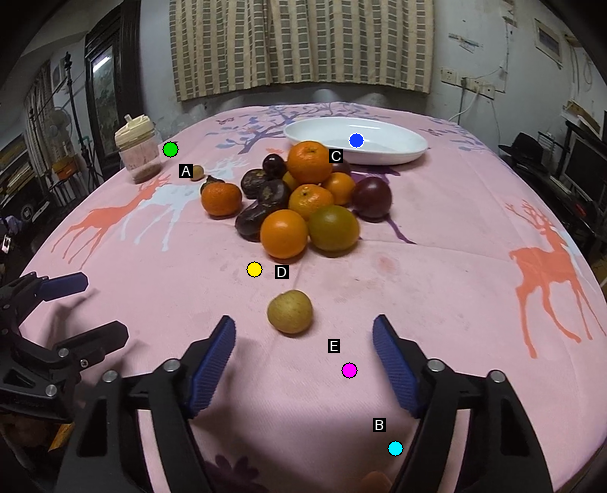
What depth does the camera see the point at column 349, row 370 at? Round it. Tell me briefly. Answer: 12 cm, roughly.
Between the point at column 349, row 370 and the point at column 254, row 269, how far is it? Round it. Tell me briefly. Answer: About 10 cm.
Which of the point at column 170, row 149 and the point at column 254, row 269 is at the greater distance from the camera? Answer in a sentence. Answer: The point at column 170, row 149 is the more distant one.
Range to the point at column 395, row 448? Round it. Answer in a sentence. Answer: The depth is 8 cm.
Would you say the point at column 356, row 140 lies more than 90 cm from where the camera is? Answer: Nope.
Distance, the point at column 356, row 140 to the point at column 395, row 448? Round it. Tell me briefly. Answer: Looks like 46 cm.
